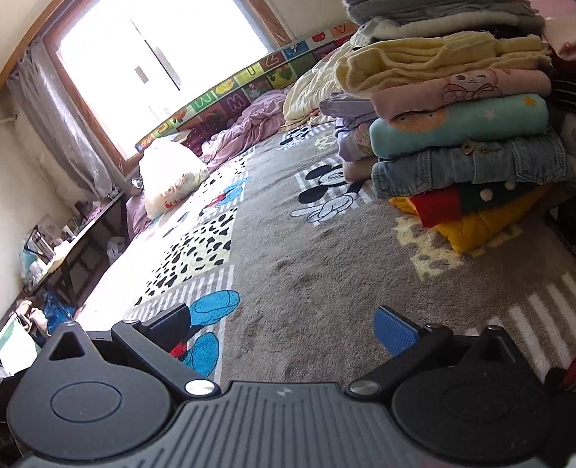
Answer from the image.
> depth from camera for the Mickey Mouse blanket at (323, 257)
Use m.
approx. 0.39 m
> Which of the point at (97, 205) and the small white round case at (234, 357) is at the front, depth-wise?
not in frame
